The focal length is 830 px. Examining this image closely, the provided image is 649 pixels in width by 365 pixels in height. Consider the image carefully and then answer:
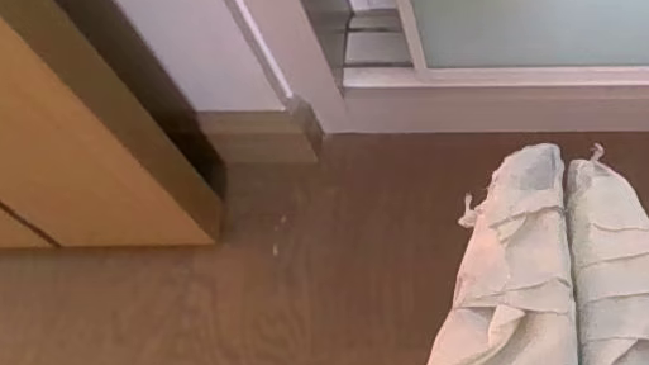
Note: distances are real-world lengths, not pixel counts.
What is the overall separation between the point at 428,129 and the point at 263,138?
0.529 feet

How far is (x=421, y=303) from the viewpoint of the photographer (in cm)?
75.0

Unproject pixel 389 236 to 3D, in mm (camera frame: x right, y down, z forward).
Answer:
(64, 52, 787)

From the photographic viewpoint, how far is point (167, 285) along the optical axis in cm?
81.9

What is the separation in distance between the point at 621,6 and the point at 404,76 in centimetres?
21.7

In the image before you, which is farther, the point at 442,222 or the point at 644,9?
the point at 442,222

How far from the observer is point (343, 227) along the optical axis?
80.4 centimetres

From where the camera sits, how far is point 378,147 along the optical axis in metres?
0.835

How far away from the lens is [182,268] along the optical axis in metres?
0.823

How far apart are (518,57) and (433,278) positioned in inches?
8.59

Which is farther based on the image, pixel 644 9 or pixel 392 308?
pixel 392 308

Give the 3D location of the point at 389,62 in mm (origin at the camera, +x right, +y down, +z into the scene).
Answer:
(65, -114, 793)

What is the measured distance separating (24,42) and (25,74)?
0.119 feet

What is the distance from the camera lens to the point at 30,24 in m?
0.535

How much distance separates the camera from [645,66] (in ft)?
2.376

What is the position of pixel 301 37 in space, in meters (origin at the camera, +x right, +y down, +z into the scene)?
(-0.015, -0.121, 0.708)

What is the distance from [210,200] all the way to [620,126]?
1.314 feet

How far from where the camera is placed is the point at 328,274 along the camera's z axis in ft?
2.572

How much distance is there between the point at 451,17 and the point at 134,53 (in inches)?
10.49

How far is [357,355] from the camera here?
2.434ft
